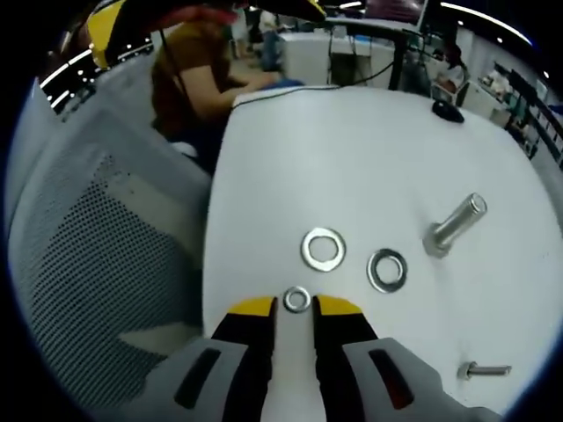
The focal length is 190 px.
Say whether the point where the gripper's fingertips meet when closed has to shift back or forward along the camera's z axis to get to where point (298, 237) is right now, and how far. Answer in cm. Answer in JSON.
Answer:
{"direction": "forward", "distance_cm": 2.0}

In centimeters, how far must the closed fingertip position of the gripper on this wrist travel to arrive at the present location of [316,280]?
2.2

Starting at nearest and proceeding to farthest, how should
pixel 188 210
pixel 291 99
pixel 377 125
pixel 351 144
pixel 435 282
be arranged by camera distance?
pixel 435 282
pixel 188 210
pixel 351 144
pixel 377 125
pixel 291 99

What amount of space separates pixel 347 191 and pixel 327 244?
2.25 inches

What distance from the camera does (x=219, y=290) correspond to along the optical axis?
0.13 meters

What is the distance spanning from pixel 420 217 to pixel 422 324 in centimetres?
9.8

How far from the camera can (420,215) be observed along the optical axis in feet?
0.48

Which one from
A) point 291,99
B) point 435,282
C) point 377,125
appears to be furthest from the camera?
point 291,99

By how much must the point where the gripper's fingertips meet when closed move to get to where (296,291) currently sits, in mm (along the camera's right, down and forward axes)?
(3, -8, -3)

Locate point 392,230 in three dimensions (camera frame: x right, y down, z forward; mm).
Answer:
(90, 14, 141)

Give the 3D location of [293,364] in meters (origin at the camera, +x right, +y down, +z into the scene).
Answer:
(0.004, 0.100, 0.095)

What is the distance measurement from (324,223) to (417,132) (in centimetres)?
23.0

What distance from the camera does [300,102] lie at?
27.0 centimetres

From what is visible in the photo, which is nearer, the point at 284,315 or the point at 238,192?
the point at 284,315

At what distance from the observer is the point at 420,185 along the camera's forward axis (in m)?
0.16

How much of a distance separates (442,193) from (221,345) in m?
0.23

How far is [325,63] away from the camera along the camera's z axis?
137.7cm

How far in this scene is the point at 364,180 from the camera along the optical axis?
0.17 metres

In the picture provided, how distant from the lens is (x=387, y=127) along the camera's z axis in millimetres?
223

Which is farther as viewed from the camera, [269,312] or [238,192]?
[238,192]

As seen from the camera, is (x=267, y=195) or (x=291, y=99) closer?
(x=267, y=195)

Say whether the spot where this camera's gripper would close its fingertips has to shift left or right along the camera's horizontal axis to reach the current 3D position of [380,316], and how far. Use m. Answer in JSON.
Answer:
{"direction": "right", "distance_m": 0.062}

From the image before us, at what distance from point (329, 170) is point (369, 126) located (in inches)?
4.63

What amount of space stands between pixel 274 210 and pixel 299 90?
0.27 m

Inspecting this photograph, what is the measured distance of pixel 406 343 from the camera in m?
0.09

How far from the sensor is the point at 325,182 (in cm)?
17.3

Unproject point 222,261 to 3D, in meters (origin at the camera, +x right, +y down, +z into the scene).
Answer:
(-0.052, 0.037, 0.139)
